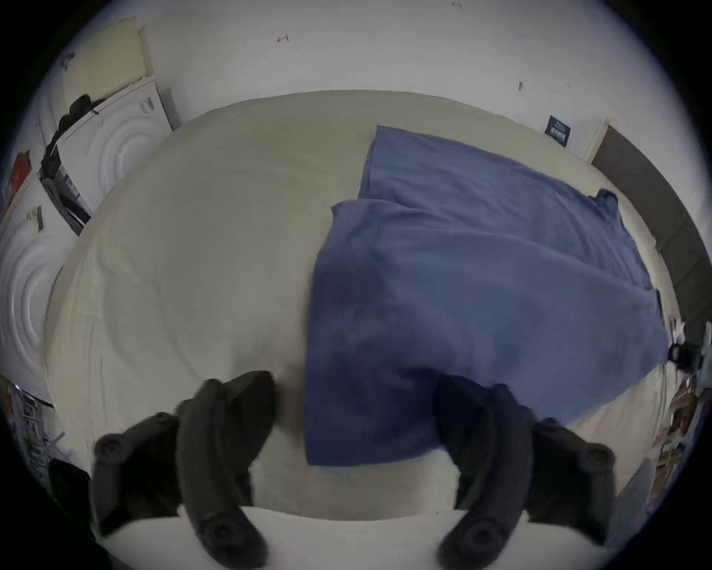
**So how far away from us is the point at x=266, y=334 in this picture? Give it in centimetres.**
approx. 12.3 centimetres

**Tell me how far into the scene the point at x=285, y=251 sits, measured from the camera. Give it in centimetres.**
approx. 15.1 centimetres

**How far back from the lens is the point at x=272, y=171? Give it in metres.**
approx. 0.210 metres

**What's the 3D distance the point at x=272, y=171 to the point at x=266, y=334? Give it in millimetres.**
approx. 190 millimetres

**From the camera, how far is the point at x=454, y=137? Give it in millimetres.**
approx. 281 millimetres

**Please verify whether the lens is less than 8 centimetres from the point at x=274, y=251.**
no

